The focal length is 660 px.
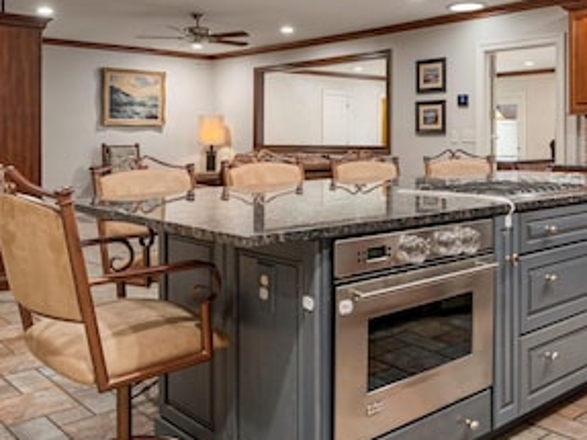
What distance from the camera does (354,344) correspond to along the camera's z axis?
184cm

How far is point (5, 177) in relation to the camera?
5.76ft

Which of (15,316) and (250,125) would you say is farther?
(250,125)

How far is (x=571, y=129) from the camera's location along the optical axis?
576 centimetres

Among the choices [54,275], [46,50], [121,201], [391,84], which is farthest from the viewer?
[46,50]

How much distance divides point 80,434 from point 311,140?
7984 mm

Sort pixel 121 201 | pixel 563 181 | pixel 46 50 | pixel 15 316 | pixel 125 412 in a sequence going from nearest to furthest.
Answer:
pixel 125 412 < pixel 121 201 < pixel 563 181 < pixel 15 316 < pixel 46 50

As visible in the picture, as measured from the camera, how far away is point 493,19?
6.17 metres

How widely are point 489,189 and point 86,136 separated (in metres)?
7.59

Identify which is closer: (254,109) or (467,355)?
(467,355)

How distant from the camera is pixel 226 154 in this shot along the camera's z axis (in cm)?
974

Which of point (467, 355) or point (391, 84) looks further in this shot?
point (391, 84)

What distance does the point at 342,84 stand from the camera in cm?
1060

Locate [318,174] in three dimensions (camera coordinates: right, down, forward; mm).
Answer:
(295, -539, 7643)

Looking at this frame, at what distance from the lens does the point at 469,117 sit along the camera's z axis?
646 cm

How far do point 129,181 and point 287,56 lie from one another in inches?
240

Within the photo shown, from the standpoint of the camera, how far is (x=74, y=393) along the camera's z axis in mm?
3014

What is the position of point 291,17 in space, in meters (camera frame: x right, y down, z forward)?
(-0.02, -2.16, 6.86)

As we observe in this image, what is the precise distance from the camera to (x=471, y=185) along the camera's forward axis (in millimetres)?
2977

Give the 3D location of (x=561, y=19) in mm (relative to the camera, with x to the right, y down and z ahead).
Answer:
(2417, -1807, 5645)

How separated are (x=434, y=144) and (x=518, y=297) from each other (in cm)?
471

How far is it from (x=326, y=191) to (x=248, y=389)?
3.38 feet

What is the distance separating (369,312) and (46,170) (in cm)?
803
